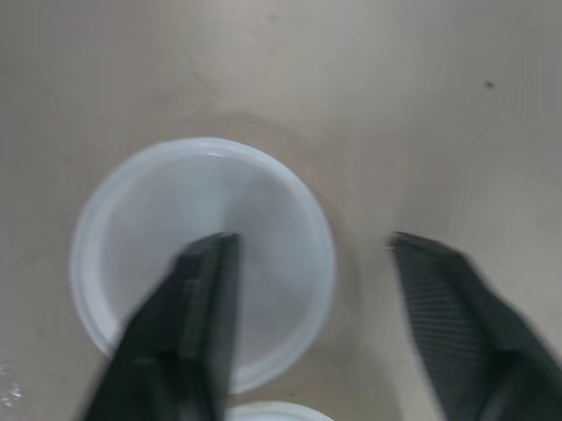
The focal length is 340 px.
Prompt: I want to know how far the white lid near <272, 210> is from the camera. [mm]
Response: approx. 96 mm

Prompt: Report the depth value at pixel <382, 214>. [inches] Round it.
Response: approx. 4 in

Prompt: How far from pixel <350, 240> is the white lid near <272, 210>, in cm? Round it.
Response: approx. 2 cm

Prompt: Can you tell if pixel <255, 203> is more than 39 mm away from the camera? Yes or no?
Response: yes

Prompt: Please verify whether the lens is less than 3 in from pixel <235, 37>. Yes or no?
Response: no

